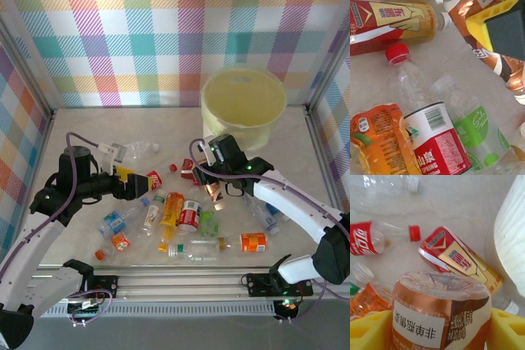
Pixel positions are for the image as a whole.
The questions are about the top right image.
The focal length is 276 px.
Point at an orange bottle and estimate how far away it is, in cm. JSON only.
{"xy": [379, 160], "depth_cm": 28.7}
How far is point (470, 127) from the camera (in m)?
0.371
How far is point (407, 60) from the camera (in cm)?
38.3
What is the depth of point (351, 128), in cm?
30.3
